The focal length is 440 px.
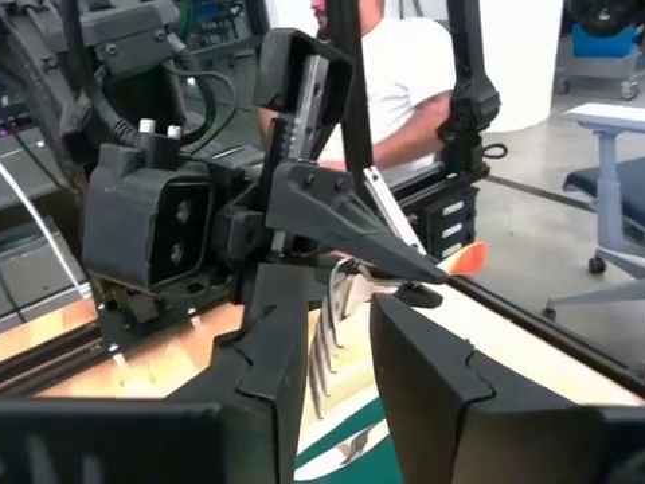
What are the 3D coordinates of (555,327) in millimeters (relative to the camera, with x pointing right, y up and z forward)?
(246, -91, 476)

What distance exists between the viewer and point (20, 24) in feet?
1.080

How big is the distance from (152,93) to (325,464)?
323mm

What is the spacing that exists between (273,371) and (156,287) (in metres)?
0.123

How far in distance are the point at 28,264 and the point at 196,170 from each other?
112.57 inches

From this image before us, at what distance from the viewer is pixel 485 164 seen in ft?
2.679

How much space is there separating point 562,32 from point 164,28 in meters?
3.637

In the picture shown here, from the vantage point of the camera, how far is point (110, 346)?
531 millimetres

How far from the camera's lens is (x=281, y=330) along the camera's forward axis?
0.085 meters

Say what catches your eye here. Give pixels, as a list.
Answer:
- seated person (397, 81)

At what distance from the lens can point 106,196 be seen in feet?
0.554

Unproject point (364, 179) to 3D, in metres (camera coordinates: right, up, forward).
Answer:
(0.062, 0.093, 0.660)

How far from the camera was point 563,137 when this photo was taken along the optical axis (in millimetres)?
2759

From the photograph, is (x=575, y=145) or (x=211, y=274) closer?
(x=211, y=274)

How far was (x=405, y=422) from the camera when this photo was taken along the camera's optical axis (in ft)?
0.282

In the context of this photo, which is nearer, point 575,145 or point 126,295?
point 126,295

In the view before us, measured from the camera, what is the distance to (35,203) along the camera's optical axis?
2.387 ft

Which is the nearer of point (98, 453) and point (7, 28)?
point (98, 453)
